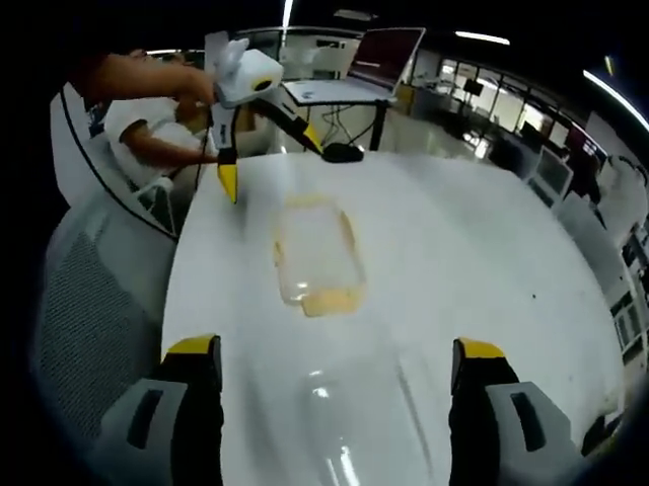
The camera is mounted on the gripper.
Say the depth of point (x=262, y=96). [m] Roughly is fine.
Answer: 0.22
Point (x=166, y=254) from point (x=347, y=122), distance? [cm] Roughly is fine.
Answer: 281
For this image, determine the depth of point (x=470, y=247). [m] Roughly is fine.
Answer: 0.33
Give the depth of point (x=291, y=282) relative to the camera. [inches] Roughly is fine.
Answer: 10
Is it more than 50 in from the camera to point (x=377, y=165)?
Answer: no
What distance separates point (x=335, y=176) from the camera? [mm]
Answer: 426
